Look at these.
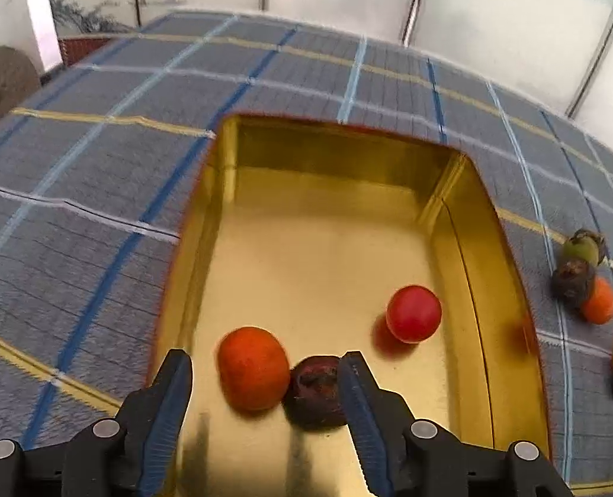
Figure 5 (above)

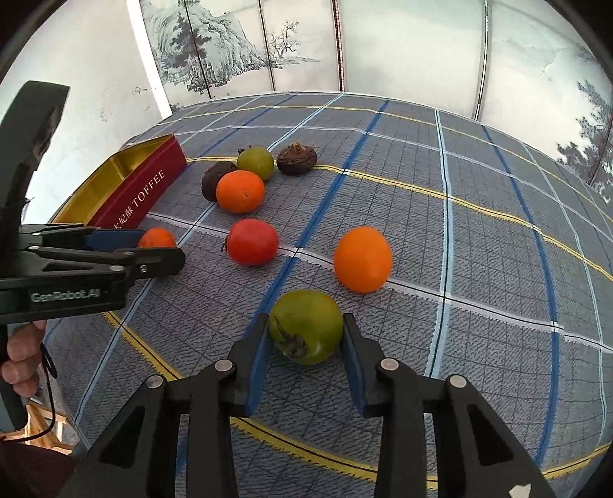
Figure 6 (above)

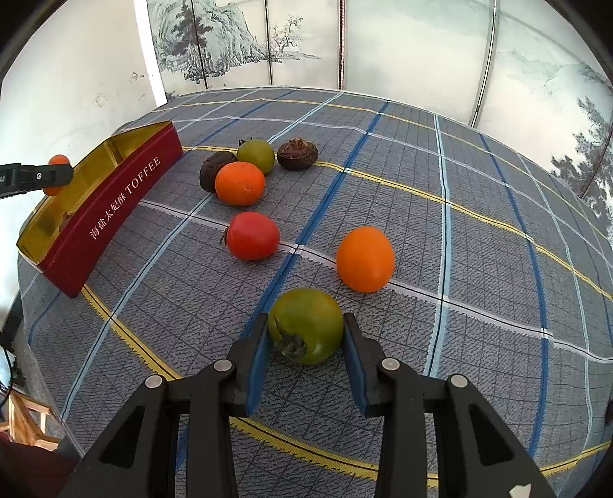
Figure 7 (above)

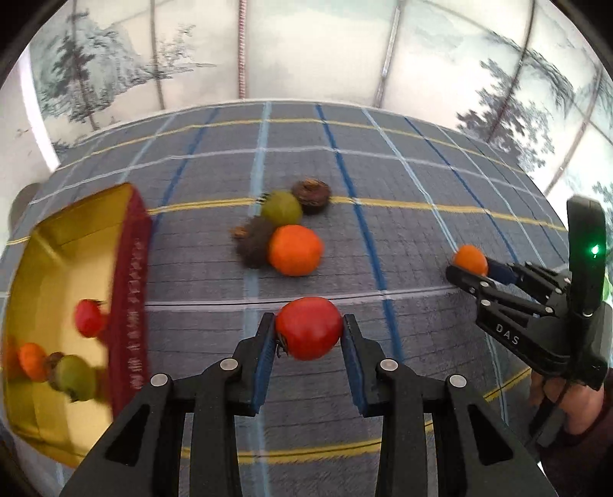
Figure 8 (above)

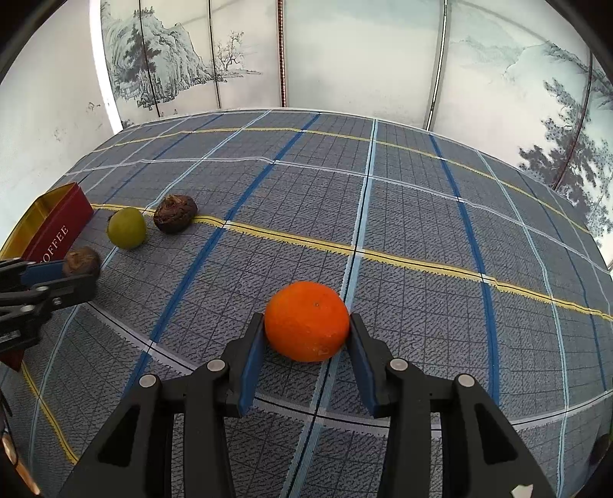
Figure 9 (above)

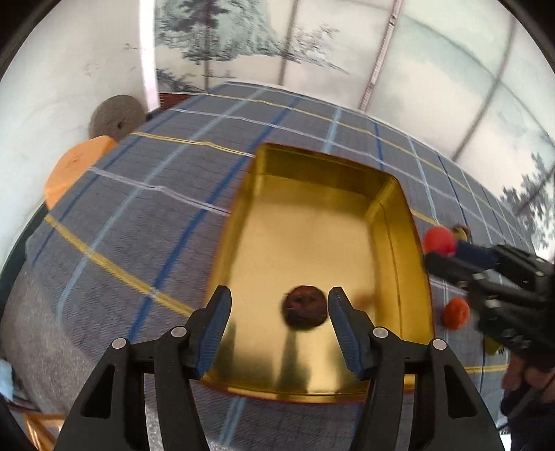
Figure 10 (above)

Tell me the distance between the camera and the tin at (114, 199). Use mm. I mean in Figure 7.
From the lens, the tin at (114, 199) is about 170 mm away.
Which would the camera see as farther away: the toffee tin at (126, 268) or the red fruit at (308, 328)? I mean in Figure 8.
Given the toffee tin at (126, 268) and the red fruit at (308, 328), the farther one from the lens is the toffee tin.
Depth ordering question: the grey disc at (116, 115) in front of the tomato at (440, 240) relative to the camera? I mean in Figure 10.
no
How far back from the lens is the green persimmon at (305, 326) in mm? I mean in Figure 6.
Relative to the camera, the green persimmon at (305, 326) sits at a depth of 96 mm.
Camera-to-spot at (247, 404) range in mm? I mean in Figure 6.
Looking through the camera, the spot at (247, 404) is about 63 mm away.
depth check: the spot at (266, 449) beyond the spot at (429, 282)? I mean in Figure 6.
no
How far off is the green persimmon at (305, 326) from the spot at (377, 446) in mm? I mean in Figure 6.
The 3D distance between the spot at (377, 446) and the green persimmon at (305, 326) comes to 74 mm.
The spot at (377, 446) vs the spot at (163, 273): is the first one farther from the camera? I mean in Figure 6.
no
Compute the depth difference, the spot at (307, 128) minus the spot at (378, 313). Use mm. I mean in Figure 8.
Taking the spot at (378, 313) as the reference, the spot at (307, 128) is farther away by 170 mm.
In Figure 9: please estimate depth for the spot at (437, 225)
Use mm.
The spot at (437, 225) sits 180 mm from the camera.
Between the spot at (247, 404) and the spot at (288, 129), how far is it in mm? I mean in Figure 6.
In the real scene, the spot at (288, 129) and the spot at (247, 404) are separated by 337 mm, point to point.
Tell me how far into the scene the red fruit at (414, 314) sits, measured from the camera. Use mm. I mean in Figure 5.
The distance from the camera to the red fruit at (414, 314) is 180 mm.
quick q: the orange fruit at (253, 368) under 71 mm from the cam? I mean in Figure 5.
no
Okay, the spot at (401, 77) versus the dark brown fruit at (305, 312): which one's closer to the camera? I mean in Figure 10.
Of the spot at (401, 77) and the dark brown fruit at (305, 312), the lower depth value goes to the dark brown fruit at (305, 312).
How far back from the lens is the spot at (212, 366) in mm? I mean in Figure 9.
The z-distance from the camera to the spot at (212, 366) is 74 mm.
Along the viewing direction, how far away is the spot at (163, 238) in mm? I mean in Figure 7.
The scene depth at the spot at (163, 238) is 171 mm.
